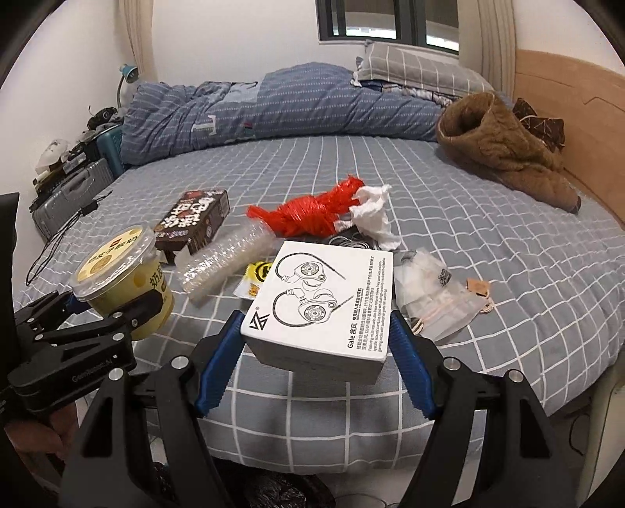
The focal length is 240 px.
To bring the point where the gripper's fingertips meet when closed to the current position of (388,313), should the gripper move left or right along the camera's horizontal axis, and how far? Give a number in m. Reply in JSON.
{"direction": "right", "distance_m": 0.032}

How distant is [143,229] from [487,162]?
0.703 metres

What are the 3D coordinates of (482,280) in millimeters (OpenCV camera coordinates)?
(216, 35, 263)

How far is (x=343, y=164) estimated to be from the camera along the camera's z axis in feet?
1.985

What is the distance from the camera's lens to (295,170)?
1.918 feet

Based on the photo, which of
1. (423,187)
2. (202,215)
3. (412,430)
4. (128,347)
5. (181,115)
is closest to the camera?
(128,347)

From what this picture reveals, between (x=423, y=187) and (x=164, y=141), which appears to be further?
(x=164, y=141)

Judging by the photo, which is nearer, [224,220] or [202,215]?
[202,215]

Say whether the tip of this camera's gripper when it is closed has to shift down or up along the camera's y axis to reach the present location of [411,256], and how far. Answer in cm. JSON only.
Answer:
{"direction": "up", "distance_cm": 3.5}

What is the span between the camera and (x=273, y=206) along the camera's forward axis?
17.07 inches

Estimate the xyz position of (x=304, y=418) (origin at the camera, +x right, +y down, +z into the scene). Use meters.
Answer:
(-0.012, 0.137, 0.167)

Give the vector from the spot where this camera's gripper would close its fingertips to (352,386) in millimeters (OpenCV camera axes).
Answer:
(28, 77, 55)

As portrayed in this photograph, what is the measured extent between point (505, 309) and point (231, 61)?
57.77 inches

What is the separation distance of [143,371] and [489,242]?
0.507 meters

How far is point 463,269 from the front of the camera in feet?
0.931

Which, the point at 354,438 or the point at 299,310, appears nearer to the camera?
the point at 299,310

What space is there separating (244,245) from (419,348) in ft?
0.829

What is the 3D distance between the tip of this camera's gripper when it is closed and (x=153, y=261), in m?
0.126

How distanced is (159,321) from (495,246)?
1.433ft

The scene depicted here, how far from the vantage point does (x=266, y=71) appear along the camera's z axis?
3.161 ft

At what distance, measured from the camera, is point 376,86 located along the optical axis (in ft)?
2.529

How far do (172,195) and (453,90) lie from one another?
3.589 feet

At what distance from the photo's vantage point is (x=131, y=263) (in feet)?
0.402

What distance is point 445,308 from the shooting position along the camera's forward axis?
213 mm

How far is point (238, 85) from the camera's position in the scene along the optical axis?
2.750 feet

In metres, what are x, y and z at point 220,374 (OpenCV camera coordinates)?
(-0.037, 0.046, 0.079)

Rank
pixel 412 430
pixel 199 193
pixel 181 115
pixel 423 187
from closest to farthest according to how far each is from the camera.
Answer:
pixel 412 430, pixel 199 193, pixel 423 187, pixel 181 115
